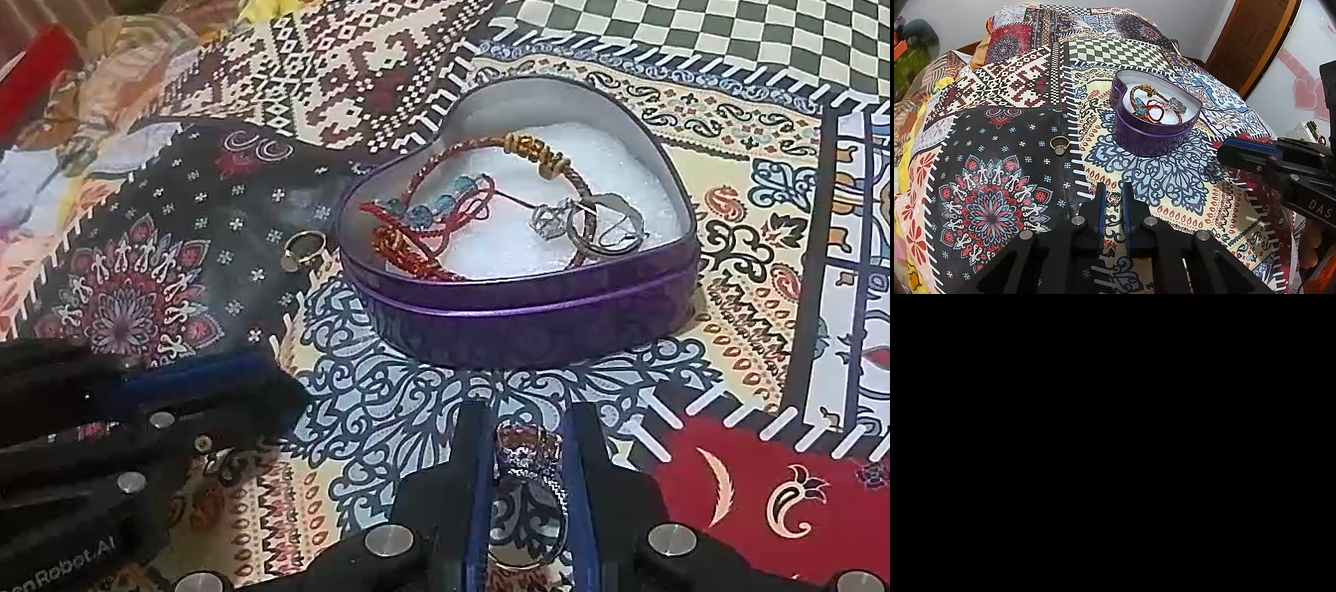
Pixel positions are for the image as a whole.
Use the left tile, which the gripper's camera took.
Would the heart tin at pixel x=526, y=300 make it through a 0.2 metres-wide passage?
yes
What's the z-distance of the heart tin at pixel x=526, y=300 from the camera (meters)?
Approximately 0.152 metres.
